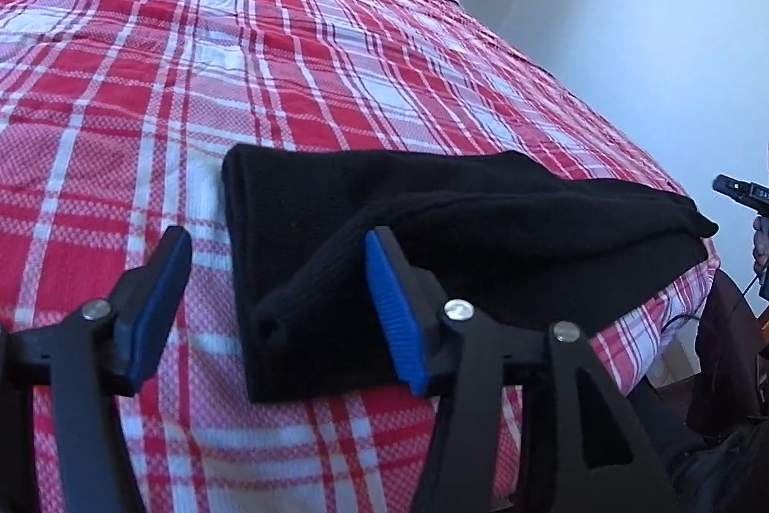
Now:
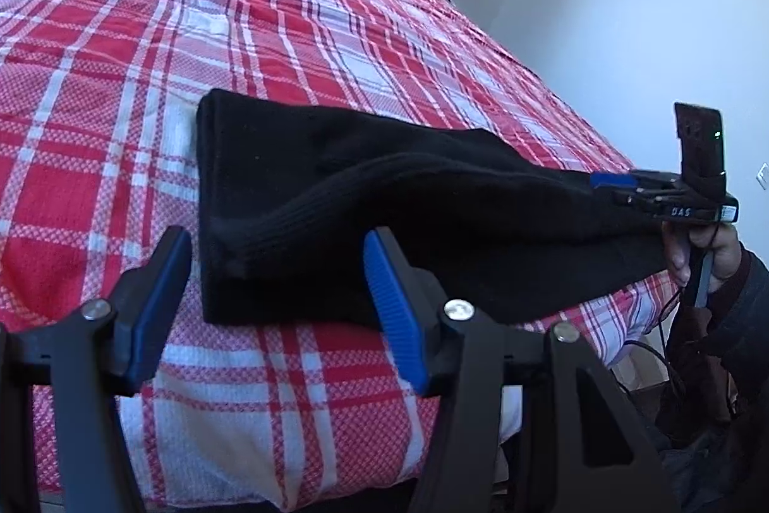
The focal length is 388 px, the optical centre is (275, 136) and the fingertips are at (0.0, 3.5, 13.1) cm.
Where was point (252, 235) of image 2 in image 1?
[286, 293]
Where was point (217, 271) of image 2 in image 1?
[258, 348]
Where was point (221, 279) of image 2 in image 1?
[263, 354]
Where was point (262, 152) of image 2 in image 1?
[296, 209]
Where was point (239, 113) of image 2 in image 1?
[270, 172]
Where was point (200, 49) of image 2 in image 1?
[217, 90]
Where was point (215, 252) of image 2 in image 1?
[254, 325]
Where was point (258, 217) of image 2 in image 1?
[291, 274]
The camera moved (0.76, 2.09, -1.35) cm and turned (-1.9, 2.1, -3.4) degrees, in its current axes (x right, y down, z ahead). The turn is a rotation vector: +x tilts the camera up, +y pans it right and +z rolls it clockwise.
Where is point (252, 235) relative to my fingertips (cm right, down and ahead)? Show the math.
Match in image 1: (286, 293)
Lens distortion: too large to triangulate
Depth ≈ 14.5 cm
Right of the camera = (x - centre x) · depth / focal length = (252 - 275) · 14.5 / 388 = -0.9 cm
Down from the camera = (y - centre y) · depth / focal length = (235 - 136) · 14.5 / 388 = 3.7 cm
From the fingertips = (right, down, depth) - fingertips = (-0.9, 3.7, 14.5) - (0.0, 3.5, 13.1) = (-0.9, 0.2, 1.4) cm
Would closing now pinch that exact spot? maybe
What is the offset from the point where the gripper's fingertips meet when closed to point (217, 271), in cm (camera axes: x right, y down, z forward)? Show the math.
Match in image 1: (258, 348)
Lens distortion: too large to triangulate
Depth ≈ 13.8 cm
Right of the camera ≈ -2.2 cm
Down from the camera ≈ 5.1 cm
From the fingertips = (right, down, depth) - fingertips = (-2.2, 5.1, 13.8) - (0.0, 3.5, 13.1) = (-2.2, 1.6, 0.7) cm
Would closing now pinch that exact spot? maybe
